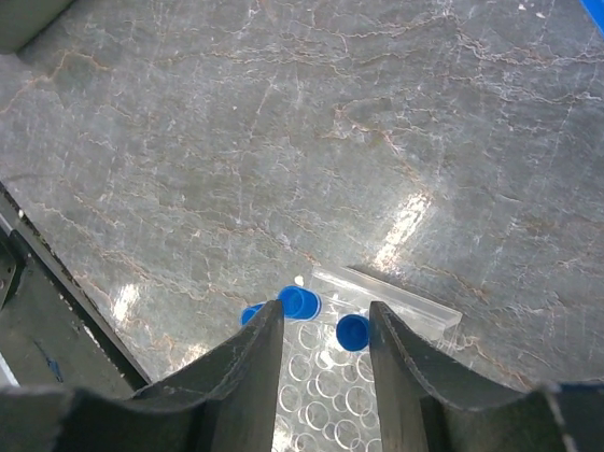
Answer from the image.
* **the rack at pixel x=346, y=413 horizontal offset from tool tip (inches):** right by 0.4
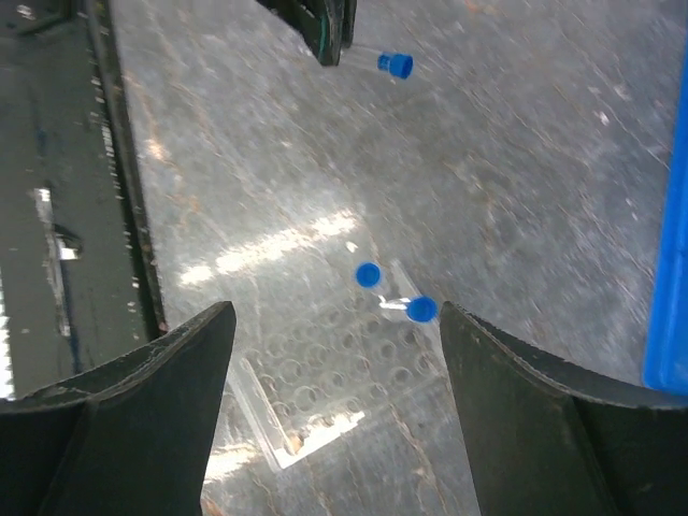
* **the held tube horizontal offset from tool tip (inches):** right by 1.3
